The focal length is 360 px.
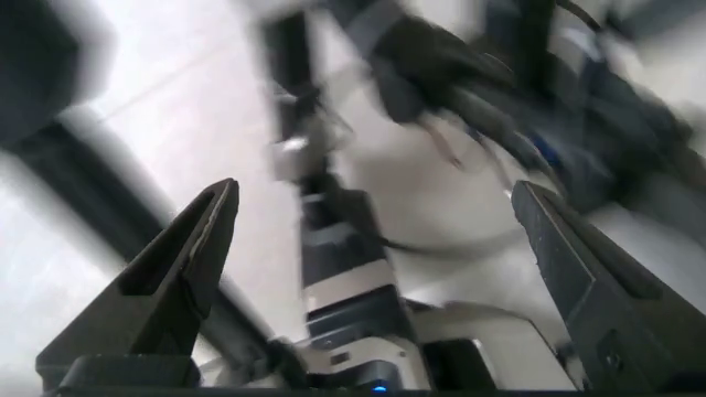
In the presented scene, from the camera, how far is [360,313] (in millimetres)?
468

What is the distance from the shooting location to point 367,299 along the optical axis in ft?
1.538

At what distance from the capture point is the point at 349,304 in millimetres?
470

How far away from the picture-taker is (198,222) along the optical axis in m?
0.101
